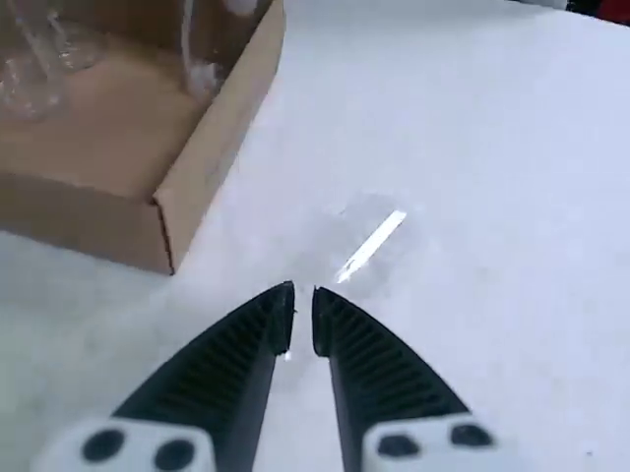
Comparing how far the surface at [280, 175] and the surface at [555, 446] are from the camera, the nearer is the surface at [555, 446].
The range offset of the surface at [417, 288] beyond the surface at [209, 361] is 12.3 cm.
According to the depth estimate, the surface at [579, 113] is 33.4 cm from the camera.
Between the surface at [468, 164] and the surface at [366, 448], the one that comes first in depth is the surface at [366, 448].
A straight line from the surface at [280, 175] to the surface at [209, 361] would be 16.1 cm long.
